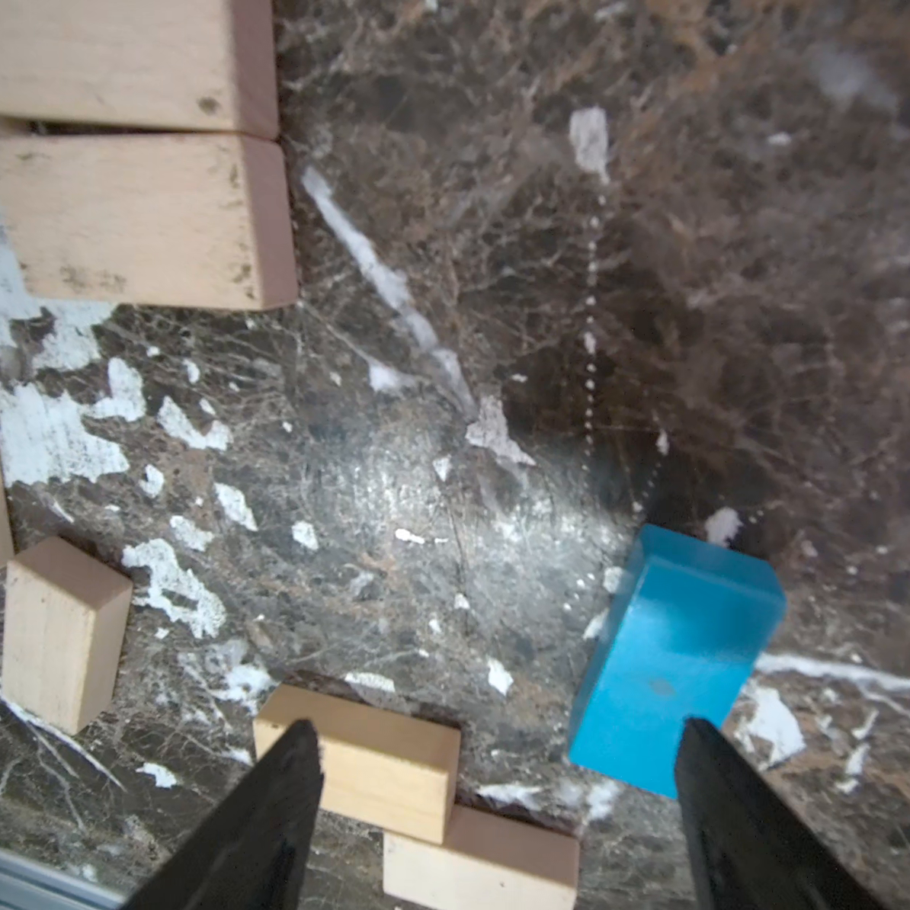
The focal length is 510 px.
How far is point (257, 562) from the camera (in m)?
0.15
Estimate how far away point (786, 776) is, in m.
0.14
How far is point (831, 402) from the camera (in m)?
0.10
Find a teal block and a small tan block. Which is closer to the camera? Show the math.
Teal block: at (696, 611), depth: about 10.7 cm
Small tan block: at (387, 757), depth: about 14.4 cm
Depths: 10.7 < 14.4
Closer to the camera: teal block
